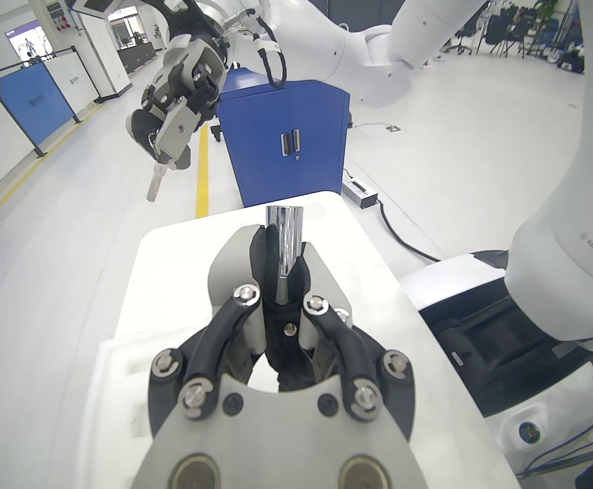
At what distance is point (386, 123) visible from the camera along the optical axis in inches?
93.98

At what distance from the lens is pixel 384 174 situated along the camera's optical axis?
177.0 centimetres

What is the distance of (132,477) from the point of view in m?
0.268

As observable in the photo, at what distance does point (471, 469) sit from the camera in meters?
0.257

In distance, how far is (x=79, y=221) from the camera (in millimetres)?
1757

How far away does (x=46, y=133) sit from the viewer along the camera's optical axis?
9.947 ft

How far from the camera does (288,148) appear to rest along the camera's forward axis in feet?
3.671

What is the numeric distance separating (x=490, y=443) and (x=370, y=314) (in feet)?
0.797

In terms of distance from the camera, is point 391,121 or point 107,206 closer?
point 107,206

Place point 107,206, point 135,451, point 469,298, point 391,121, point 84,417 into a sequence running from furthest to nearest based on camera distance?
point 391,121 → point 107,206 → point 469,298 → point 84,417 → point 135,451

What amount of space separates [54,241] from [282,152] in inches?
75.10

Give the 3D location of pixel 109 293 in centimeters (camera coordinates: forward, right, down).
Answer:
(124.8, -101.4, 26.4)

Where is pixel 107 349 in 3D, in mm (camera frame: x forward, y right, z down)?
(386, -321, 185)

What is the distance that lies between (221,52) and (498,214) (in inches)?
73.30

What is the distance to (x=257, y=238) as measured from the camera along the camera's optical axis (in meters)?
0.108

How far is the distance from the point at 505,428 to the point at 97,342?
5.124 feet

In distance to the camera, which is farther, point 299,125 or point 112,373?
point 299,125

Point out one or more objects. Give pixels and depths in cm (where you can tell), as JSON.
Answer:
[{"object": "key", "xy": [155, 180]}, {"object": "lock", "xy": [297, 158], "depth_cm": 117.2}]
